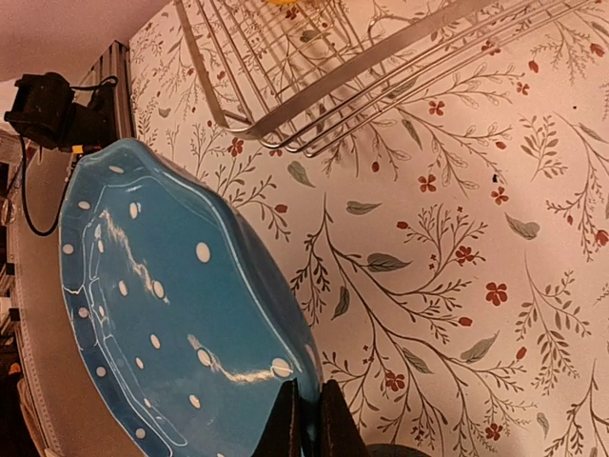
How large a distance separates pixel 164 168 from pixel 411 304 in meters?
0.183

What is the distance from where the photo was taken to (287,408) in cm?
7.5

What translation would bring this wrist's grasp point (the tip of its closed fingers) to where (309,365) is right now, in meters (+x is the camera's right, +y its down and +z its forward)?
(0.000, -0.015, -0.010)

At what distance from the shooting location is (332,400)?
78 millimetres

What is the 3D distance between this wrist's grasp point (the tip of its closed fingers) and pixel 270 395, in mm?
25

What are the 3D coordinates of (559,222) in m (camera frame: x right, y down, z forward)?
(0.178, -0.003, 0.181)

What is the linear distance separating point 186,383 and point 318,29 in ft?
1.041

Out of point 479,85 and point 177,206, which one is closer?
point 177,206

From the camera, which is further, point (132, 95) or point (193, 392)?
point (132, 95)

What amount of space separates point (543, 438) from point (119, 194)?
1.034 feet

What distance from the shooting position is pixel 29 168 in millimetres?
567

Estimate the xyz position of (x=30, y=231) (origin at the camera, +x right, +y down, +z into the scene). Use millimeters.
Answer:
(-576, 11, 511)

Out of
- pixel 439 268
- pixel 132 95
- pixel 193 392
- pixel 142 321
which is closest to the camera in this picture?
pixel 193 392

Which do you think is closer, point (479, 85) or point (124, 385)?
point (124, 385)

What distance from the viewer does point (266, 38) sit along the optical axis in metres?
0.308

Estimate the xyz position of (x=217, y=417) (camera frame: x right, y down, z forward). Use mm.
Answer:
(-42, 91, 133)

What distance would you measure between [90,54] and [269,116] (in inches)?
22.96

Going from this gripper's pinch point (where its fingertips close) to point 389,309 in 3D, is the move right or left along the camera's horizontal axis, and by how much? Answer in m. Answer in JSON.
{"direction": "right", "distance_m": 0.059}

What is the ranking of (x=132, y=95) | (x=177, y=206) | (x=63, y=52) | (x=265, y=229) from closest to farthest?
(x=177, y=206)
(x=265, y=229)
(x=132, y=95)
(x=63, y=52)

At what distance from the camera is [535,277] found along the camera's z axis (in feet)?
0.602

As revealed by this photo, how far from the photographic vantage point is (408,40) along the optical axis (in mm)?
242

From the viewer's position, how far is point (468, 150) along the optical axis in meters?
0.214

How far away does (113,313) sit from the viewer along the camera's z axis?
0.578 ft

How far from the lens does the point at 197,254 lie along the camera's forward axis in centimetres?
12.4

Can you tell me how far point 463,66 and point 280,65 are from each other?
173mm

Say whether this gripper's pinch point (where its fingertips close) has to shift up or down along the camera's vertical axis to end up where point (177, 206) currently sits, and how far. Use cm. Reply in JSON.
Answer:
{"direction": "up", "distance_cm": 6.0}

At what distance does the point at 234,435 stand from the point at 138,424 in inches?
3.78
